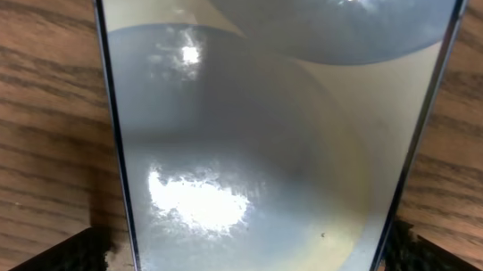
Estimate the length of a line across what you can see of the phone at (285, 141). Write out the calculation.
Real size ~ 8.5 cm
Opposite edges: (116, 141), (418, 141)
Size in the image = 418 - 116 = 302 px
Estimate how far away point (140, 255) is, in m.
0.098
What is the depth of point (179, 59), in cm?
7.1
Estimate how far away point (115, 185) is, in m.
0.088
